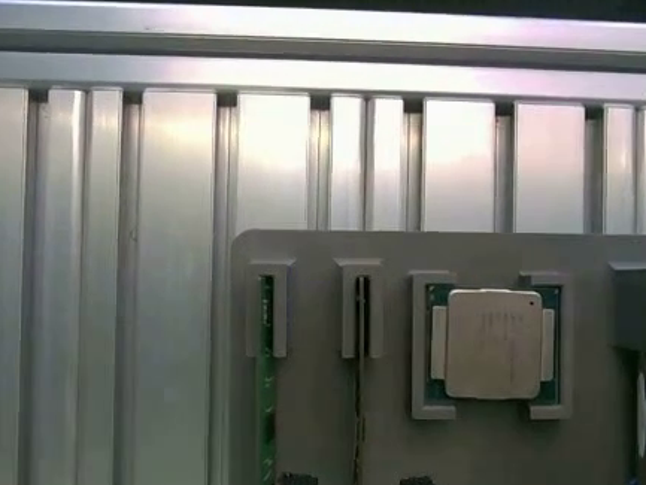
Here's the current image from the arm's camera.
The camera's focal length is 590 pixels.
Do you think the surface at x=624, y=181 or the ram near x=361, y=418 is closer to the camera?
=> ram near x=361, y=418
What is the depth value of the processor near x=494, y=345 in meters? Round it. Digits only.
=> 0.23
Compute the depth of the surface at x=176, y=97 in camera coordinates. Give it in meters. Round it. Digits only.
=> 0.25
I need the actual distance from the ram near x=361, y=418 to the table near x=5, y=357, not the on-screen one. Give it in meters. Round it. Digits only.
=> 0.15
